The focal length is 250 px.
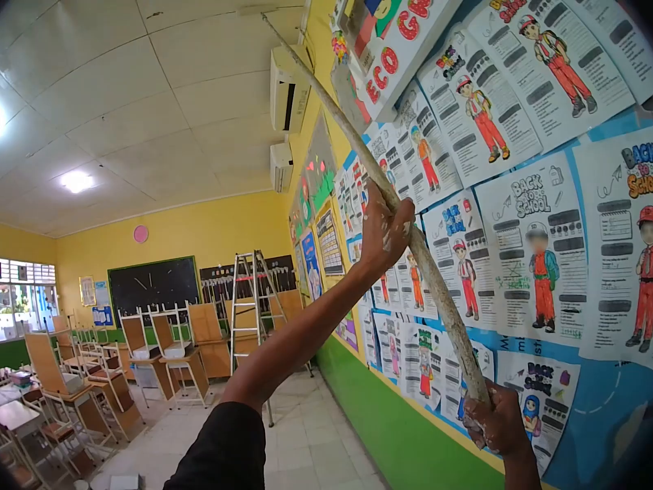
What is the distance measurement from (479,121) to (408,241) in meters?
0.28

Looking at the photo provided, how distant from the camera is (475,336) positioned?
1.563 ft

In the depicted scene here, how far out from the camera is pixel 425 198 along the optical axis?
590 mm

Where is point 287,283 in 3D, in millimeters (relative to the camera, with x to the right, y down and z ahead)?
(-795, 784, 5006)

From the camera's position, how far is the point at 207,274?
470.1 cm

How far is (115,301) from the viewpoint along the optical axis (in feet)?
14.95

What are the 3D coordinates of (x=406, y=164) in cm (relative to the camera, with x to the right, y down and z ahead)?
(22.8, -22.4, 65.7)

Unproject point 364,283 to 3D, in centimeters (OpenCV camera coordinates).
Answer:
(5.2, 5.2, 33.3)

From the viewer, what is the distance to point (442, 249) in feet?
1.87

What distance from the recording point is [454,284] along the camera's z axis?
544 mm

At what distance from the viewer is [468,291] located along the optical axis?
49.3 cm

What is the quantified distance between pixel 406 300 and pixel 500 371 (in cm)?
43.6

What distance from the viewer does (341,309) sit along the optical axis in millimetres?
333

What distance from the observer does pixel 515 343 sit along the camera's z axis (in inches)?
14.01
